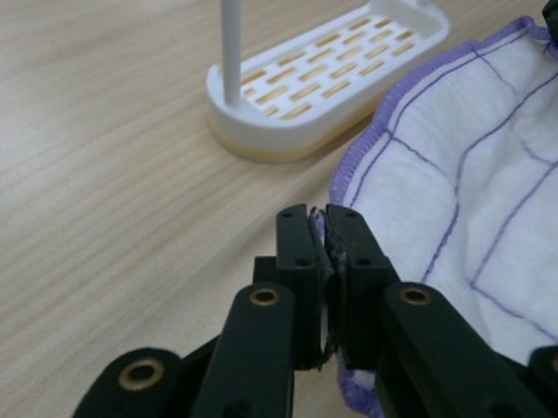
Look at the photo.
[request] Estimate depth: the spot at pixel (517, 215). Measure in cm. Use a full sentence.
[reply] The spot at pixel (517, 215) has a depth from the camera of 18.0 centimetres.
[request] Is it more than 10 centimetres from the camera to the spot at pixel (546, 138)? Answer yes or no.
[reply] yes
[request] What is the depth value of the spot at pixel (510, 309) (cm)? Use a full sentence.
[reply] The distance between the lens and the spot at pixel (510, 309) is 15.2 centimetres.
